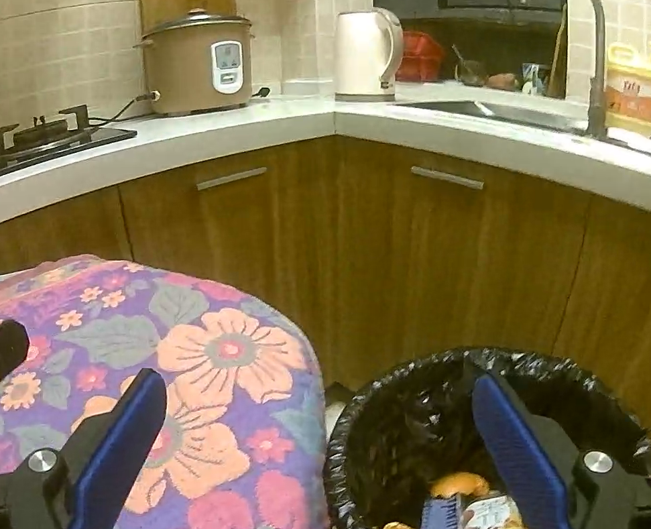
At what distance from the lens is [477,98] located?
1078 millimetres

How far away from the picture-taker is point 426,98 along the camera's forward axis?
1036mm

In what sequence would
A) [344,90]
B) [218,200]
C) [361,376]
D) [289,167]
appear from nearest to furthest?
[218,200] → [289,167] → [344,90] → [361,376]

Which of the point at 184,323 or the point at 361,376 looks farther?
the point at 361,376

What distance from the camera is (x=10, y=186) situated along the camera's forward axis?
0.429m

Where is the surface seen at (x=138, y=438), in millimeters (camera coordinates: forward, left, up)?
(92, 48, -45)

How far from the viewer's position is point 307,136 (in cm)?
77.5

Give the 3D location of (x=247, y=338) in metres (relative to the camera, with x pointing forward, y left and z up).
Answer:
(0.311, 0.060, -0.057)

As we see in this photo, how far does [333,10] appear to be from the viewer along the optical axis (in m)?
1.170

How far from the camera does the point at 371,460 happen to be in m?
0.349

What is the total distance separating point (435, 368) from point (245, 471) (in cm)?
22.6

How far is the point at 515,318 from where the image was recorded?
664mm

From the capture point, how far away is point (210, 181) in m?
0.669

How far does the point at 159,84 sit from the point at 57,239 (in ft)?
1.684

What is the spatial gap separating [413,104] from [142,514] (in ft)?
2.968

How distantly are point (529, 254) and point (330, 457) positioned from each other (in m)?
0.489

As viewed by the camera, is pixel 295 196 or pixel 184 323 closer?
pixel 184 323

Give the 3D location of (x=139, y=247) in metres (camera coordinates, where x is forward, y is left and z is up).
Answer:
(0.618, 0.300, 0.029)

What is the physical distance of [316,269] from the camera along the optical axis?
0.935 metres

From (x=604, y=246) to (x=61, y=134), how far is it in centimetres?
99.1

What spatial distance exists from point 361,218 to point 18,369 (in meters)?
0.703

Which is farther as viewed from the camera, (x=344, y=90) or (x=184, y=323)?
(x=344, y=90)

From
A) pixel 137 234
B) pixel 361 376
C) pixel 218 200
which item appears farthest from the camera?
pixel 361 376
